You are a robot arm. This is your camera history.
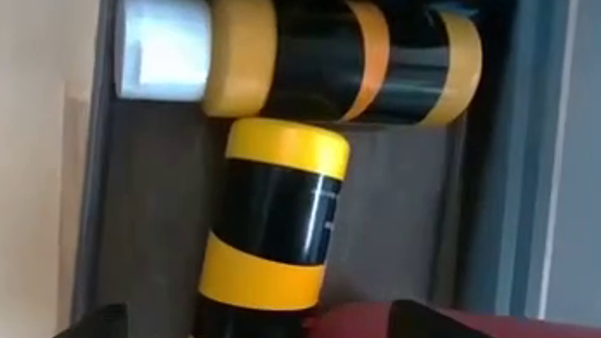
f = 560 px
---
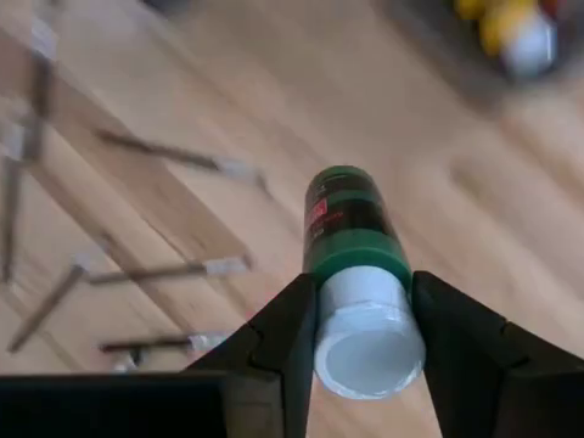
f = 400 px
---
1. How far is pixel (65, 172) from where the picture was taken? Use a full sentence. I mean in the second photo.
Judging by eye, pixel (65, 172) is 0.343 m from the camera.
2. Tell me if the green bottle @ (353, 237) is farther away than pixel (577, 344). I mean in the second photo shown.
Nope.
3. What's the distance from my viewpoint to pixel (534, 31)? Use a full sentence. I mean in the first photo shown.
Pixel (534, 31) lies at roughly 0.222 m from the camera.
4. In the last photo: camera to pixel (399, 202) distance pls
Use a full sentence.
The range from the camera to pixel (399, 202) is 0.273 m.
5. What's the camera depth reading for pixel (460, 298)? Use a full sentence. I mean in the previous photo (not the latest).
The distance from the camera to pixel (460, 298) comes out to 0.216 m.
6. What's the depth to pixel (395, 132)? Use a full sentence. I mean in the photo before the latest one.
Pixel (395, 132) is at a depth of 0.207 m.
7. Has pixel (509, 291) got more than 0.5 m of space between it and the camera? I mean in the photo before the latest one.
Nope.
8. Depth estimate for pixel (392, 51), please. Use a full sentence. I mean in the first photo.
The image puts pixel (392, 51) at a depth of 0.159 m.
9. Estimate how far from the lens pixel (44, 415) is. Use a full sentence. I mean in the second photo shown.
Looking through the camera, pixel (44, 415) is about 0.037 m away.
